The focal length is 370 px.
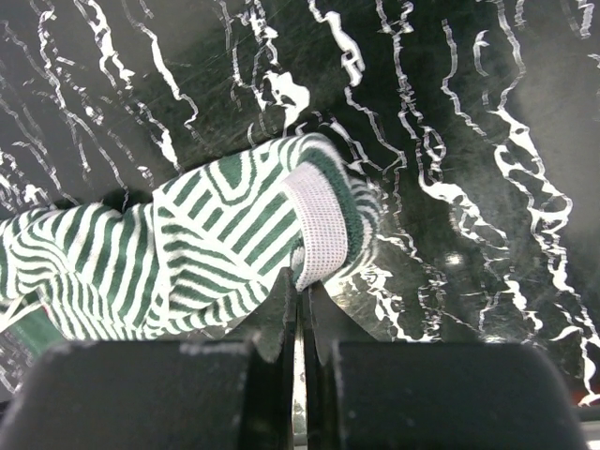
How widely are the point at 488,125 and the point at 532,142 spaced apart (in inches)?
1.24

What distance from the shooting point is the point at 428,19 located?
24.0 cm

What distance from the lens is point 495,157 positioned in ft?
0.861

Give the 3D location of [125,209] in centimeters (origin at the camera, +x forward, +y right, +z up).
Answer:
(37.3, -18.2, 2.0)

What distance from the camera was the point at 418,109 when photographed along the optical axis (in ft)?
0.864

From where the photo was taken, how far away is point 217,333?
1.326ft

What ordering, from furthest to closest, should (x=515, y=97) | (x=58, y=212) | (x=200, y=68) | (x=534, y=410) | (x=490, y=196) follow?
1. (x=58, y=212)
2. (x=200, y=68)
3. (x=490, y=196)
4. (x=515, y=97)
5. (x=534, y=410)

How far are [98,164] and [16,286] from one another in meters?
0.174

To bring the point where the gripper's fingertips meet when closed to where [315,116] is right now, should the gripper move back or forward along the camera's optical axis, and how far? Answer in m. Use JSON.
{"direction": "forward", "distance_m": 0.136}

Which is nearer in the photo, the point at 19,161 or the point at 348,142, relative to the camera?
the point at 348,142

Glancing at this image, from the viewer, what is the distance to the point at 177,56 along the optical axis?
0.969 ft

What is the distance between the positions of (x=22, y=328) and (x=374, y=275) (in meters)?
0.489

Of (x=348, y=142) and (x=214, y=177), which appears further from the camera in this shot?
(x=214, y=177)

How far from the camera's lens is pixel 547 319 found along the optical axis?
0.300 m

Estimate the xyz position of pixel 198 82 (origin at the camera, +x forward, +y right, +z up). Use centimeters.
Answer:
(30.0, -8.6, 12.0)

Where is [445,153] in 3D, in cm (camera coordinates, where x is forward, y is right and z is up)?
(27.0, 10.5, 5.6)

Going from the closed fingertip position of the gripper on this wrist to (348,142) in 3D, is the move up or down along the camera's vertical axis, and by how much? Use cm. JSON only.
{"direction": "up", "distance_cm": 8.7}

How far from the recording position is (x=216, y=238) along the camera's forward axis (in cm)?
32.4

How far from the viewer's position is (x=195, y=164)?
0.330 metres

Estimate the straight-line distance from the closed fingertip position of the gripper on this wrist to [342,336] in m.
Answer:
0.069

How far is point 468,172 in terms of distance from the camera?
27.1 centimetres

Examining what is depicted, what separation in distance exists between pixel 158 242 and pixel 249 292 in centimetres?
9.5

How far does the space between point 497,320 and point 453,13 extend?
0.790 feet

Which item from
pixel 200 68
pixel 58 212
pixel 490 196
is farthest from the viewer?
pixel 58 212

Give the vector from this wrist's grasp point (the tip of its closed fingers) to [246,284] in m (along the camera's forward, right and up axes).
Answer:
(0.189, -0.051, -0.032)

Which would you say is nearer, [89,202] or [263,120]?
[263,120]

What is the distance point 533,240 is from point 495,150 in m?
0.078
